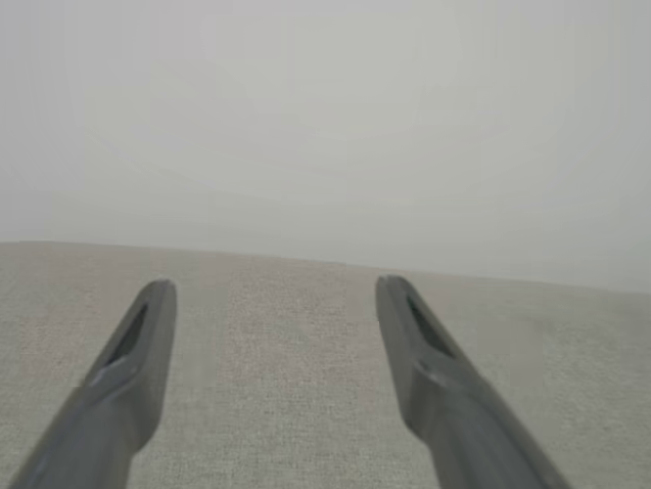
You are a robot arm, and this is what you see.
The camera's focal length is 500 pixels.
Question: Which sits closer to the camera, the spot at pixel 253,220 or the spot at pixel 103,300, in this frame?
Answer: the spot at pixel 103,300

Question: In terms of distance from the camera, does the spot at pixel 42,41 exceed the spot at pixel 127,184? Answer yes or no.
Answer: no

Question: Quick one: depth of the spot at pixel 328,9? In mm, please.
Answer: 527mm

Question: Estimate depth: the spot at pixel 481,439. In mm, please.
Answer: 72mm

